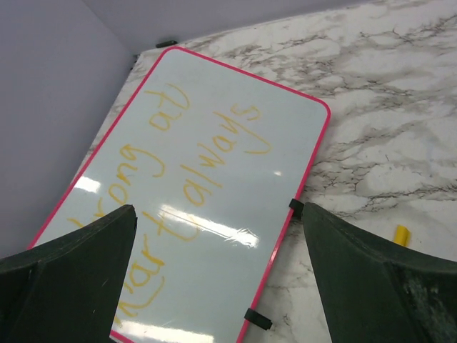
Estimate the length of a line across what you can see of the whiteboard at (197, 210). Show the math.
Real size ≈ 29.9 cm
Endpoints: (83, 166), (279, 243)
Size in the image = √((279 − 83)² + (243 − 166)²) = 211 px
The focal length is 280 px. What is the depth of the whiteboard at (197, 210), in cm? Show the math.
Depth = focal length × real size / size in the image = 280 × 29.9 / 211 = 39.7 cm
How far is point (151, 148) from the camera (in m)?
0.415
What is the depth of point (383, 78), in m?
0.447
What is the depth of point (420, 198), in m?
0.347
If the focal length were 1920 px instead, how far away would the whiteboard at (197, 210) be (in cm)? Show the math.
Depth = focal length × real size / size in the image = 1920 × 29.9 / 211 = 272.1 cm
